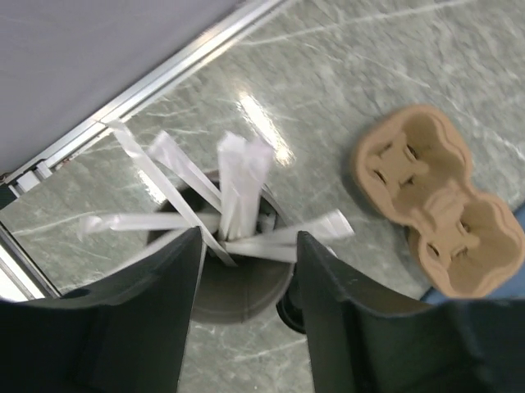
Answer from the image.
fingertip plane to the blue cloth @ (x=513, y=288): 0.088 metres
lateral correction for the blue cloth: right
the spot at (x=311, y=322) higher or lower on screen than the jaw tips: lower
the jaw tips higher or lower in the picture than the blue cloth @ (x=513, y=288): higher
